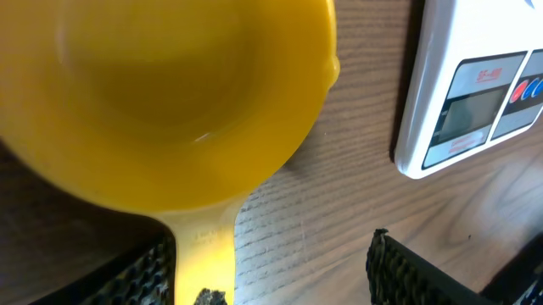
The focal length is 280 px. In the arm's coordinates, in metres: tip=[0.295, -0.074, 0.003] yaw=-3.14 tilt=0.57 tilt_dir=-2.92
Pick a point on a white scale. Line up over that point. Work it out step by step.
White scale: at (473, 104)
Spot straight below the gripper: (245, 222)
Gap right in the image: about 0.118 m
Gap up in the image: about 0.042 m
Image right, in the arm's axes = (cos(yaw), sin(yaw)) = (cos(-3.14), sin(-3.14)) = (-1.000, -0.002)
Image up, in the arm's axes = (-sin(yaw), cos(yaw)) = (0.002, -1.000)
Move = gap right * image right + gap up * image up = 0.118 * (-1.000, -0.002) + 0.042 * (0.002, -1.000) = (-0.118, -0.042) m
Target = tip + move = (0.295, -0.074) + (-0.118, -0.042) = (0.177, -0.116) m
Distance to move = sqrt((-0.118)^2 + (-0.042)^2) = 0.125 m
Lined up to begin with (within 0.02 m)? 0.125 >= 0.02, so no
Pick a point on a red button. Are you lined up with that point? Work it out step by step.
Red button: at (517, 92)
Spot straight below the gripper: (245, 222)
Gap right in the image: about 0.171 m
Gap up in the image: about 0.045 m
Image right, in the arm's axes = (cos(yaw), sin(yaw)) = (cos(-3.14), sin(-3.14)) = (-1.000, -0.002)
Image up, in the arm's axes = (-sin(yaw), cos(yaw)) = (0.002, -1.000)
Move = gap right * image right + gap up * image up = 0.171 * (-1.000, -0.002) + 0.045 * (0.002, -1.000) = (-0.171, -0.045) m
Target = tip + move = (0.295, -0.074) + (-0.171, -0.045) = (0.124, -0.119) m
Distance to move = sqrt((-0.171)^2 + (-0.045)^2) = 0.177 m
Lined up (within 0.02 m)? 0.177 >= 0.02, so no
